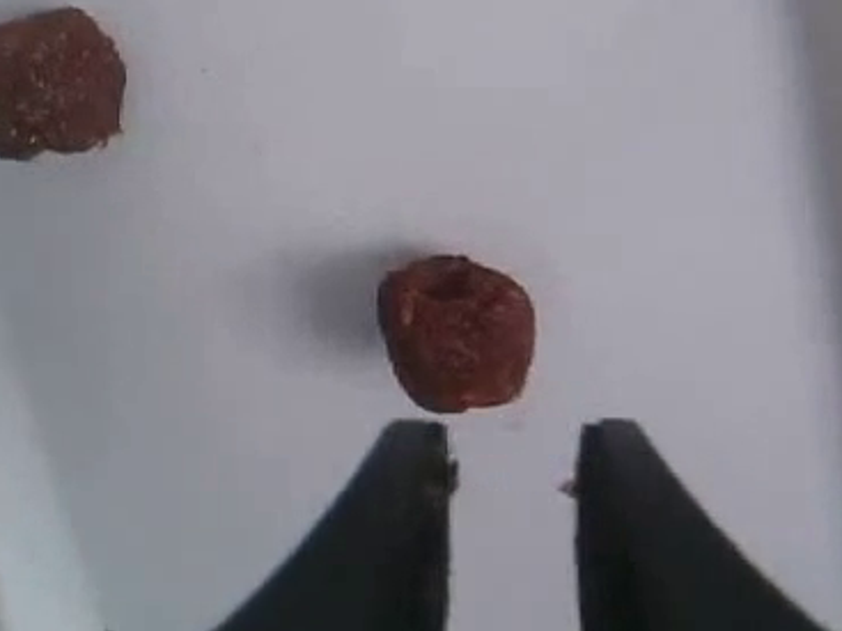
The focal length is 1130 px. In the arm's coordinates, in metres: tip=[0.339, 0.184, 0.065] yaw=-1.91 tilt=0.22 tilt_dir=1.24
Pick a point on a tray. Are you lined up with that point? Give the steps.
Tray: at (696, 28)
Going straight down, the gripper lands at: (612, 238)
Error right in the picture ≈ 0.011 m
Error up in the picture ≈ 0.036 m
Picture right, in the arm's axes = (cos(yaw), sin(yaw)) = (cos(-1.91), sin(-1.91)) = (-0.333, -0.943)
Picture up, in the arm's axes = (-sin(yaw), cos(yaw)) = (0.943, -0.333)
Move = error right * picture right + error up * picture up = 0.011 * (-0.333, -0.943) + 0.036 * (0.943, -0.333) = (0.030, -0.022) m
Target = tip + move = (0.339, 0.184) + (0.030, -0.022) = (0.369, 0.162) m
Distance to move = sqrt(0.030^2 + (-0.022)^2) = 0.037 m
Lined up (within 0.02 m)? 0.037 >= 0.02, so no
